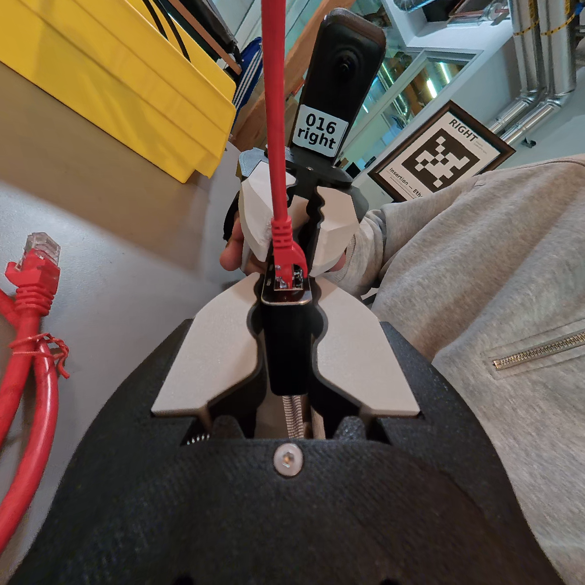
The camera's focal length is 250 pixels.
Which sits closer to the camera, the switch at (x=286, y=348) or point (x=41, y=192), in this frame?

the switch at (x=286, y=348)

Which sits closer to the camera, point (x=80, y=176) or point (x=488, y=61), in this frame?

point (x=80, y=176)

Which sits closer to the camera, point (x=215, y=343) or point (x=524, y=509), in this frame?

point (x=215, y=343)

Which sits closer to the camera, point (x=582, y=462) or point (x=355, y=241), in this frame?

point (x=582, y=462)

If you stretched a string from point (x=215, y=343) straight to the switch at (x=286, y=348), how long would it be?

3.3 cm

